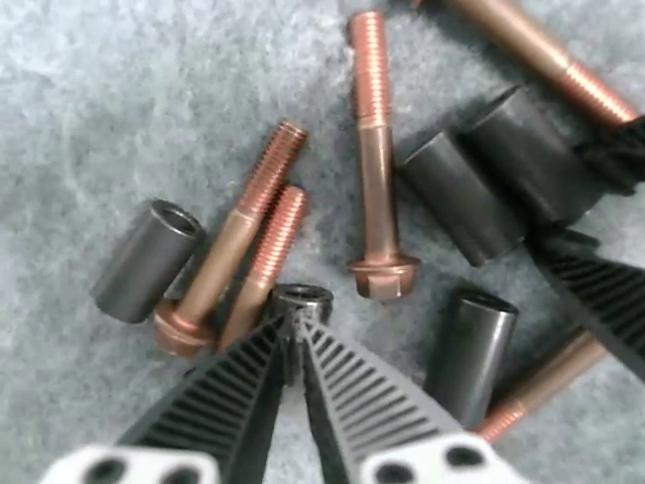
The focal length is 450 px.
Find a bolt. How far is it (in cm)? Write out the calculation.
Position in the image: (384, 272)
Edges: (383, 299), (384, 28)
Size in the image = √((384 - 383)² + (299 - 28)²) = 271 px
Physical size ≈ 7.3 cm
Depth = focal length · physical size / size in the image = 450 · 7.3 / 271 = 12.1 cm
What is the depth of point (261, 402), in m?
0.10
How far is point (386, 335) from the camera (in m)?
0.14
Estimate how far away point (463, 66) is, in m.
0.12
